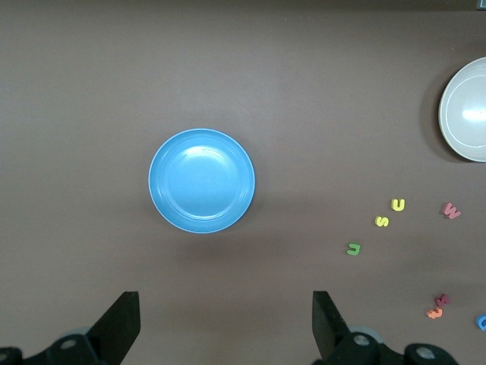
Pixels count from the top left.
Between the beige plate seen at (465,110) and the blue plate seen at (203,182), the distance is 21 in.
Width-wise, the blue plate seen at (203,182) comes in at 8 in.
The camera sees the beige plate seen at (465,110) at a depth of 23 in.
